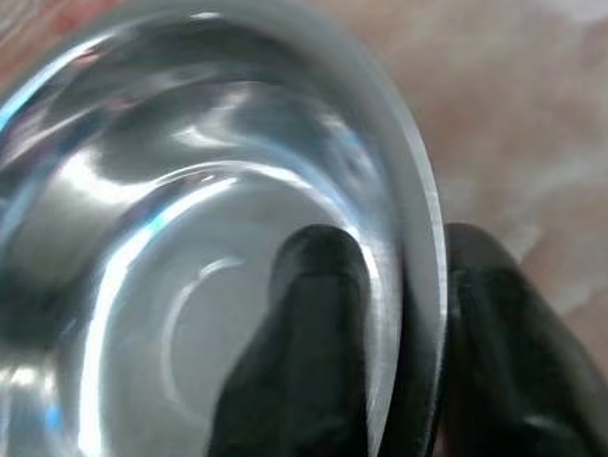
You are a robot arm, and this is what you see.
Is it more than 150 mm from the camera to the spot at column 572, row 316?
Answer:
no
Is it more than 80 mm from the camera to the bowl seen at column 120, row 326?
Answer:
yes
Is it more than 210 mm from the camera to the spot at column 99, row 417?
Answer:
no
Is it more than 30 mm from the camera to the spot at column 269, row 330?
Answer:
yes
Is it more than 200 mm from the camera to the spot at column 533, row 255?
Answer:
no
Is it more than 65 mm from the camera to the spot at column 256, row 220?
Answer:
yes
